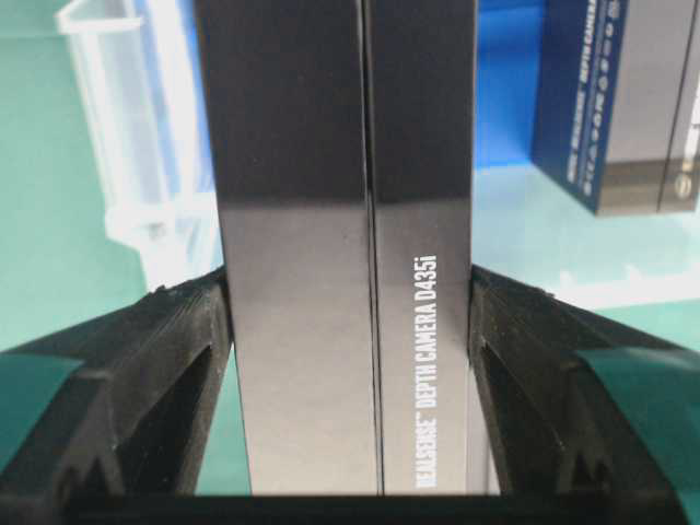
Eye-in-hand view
Question: Give me the range from the camera to pixel (541, 372). I need it in centimeters.
Answer: About 11.8 centimetres.

Question: Which is more close to camera, pixel (376, 318) or pixel (637, 312)?
Answer: Pixel (376, 318).

Question: Say which is nearer to the lens: pixel (158, 338) or pixel (524, 102).
Answer: Pixel (158, 338).

Question: How far does pixel (36, 325) lie from the point of view of this shot (centimeters)?
Answer: About 44.7 centimetres.

Question: Find the distance between pixel (232, 205) and the camera. I need it in centimeters.
Answer: About 14.7 centimetres.

